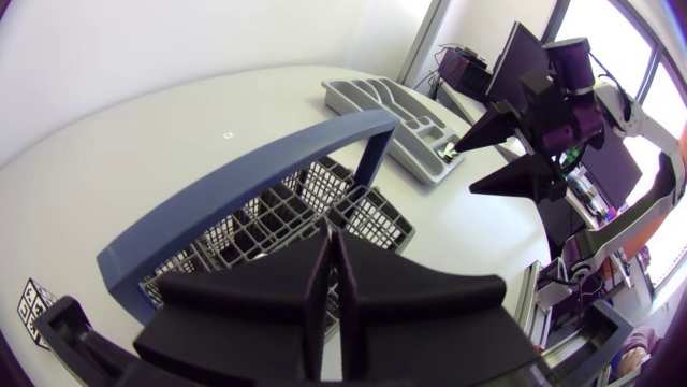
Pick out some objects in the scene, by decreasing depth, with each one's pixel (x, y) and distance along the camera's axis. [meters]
- black computer monitor: [523, 52], 0.821 m
- gray cutlery tray: [415, 144], 0.530 m

